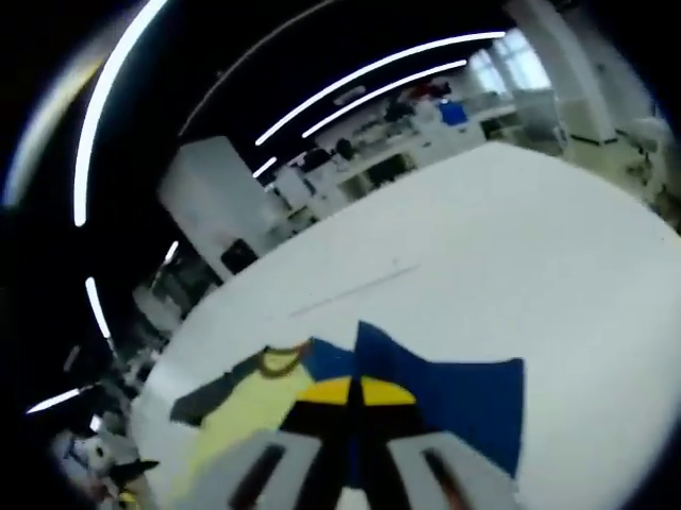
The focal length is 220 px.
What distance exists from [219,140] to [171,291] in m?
3.96

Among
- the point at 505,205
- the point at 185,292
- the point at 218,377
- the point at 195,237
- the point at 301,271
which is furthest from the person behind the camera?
the point at 185,292

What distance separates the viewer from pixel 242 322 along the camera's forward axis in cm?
59.8

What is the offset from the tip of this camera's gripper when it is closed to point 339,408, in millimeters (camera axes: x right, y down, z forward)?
(-16, -1, -49)

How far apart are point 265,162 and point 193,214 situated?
3.06 metres

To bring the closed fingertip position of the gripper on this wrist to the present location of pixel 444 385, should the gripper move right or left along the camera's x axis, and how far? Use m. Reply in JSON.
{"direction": "right", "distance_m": 0.073}

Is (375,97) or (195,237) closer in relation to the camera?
(195,237)

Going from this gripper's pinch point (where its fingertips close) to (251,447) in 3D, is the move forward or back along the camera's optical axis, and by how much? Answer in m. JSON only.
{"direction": "back", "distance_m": 0.080}

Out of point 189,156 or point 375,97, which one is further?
point 375,97

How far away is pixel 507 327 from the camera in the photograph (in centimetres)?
17.7

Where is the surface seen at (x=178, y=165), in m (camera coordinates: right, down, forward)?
(-2.313, -1.463, 2.043)

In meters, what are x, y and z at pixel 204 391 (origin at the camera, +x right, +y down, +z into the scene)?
(-0.354, 0.285, 0.399)

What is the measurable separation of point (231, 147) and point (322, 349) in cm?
369.7

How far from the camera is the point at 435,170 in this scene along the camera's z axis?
710 millimetres

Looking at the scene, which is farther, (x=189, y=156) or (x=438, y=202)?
(x=189, y=156)

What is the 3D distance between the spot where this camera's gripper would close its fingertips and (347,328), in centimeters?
19.7

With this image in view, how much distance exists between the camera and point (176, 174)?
211.6cm

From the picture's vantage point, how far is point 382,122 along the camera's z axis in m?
5.01

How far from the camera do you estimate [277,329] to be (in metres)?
0.44

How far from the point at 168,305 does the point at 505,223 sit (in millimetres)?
6288

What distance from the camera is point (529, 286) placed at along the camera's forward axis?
190mm

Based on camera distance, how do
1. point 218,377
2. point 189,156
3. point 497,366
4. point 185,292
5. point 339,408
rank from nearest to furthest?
point 339,408 < point 497,366 < point 218,377 < point 189,156 < point 185,292

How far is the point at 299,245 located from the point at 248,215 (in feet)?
7.49

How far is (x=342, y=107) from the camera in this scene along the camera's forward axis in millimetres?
4732

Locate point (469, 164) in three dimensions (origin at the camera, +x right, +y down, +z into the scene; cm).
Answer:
(38.3, -35.6, 58.3)

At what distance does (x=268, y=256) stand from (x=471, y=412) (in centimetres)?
114.1

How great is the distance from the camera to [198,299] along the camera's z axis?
4.57 meters
